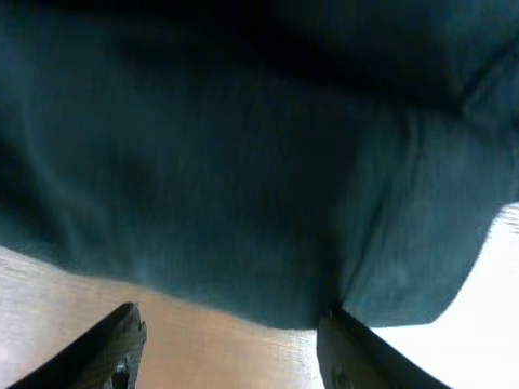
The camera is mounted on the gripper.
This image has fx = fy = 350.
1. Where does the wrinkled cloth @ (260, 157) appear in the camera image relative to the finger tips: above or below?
In the camera image, the wrinkled cloth @ (260, 157) is above the finger tips.
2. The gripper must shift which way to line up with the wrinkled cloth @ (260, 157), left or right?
Going by the photo, right.
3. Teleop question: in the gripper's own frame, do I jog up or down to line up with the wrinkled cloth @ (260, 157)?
Move the gripper up.
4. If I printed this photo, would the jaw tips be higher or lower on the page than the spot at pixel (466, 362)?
In the photo, the jaw tips appear higher than the spot at pixel (466, 362).
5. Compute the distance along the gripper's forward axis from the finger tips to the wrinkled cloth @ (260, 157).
3.9 centimetres forward.
